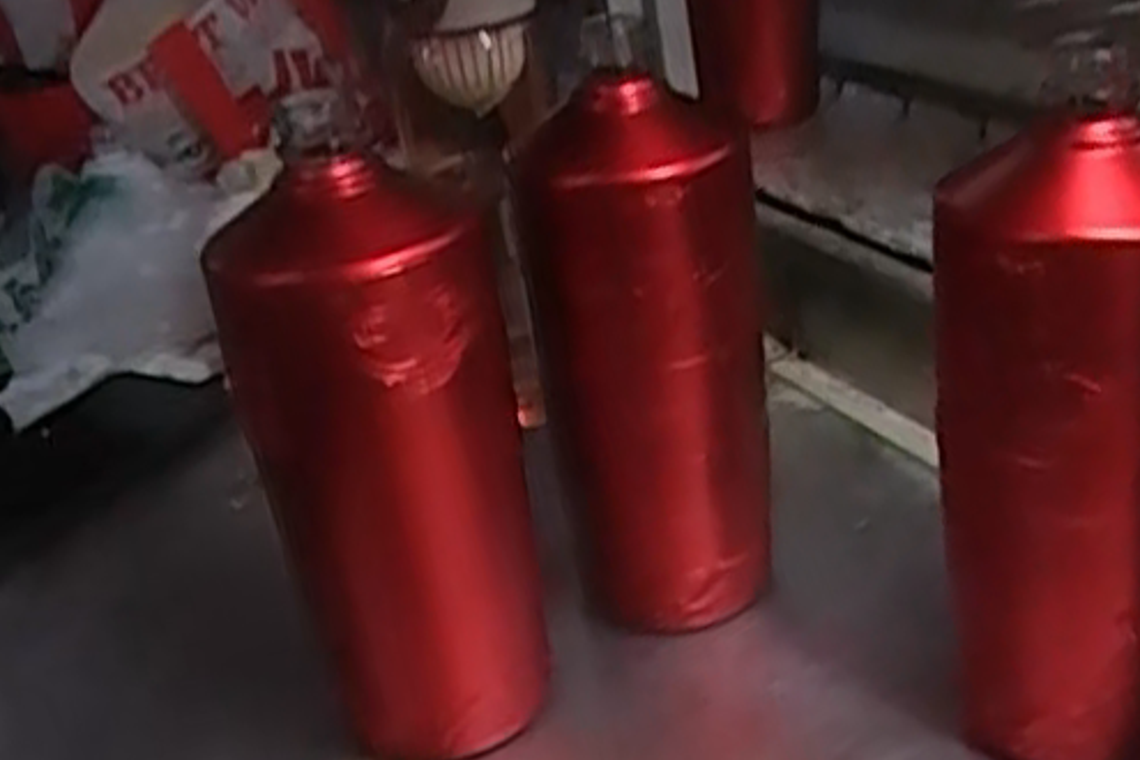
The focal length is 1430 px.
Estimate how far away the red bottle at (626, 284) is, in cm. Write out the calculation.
Opposite edges: (622, 13), (660, 632)
Real size ≈ 22.7 cm
Size in pixels = √((660 − 622)² + (632 − 13)²) = 620 px
Depth = focal length × real size ÷ size in pixels = 1430 × 22.7 ÷ 620 = 52.4 cm
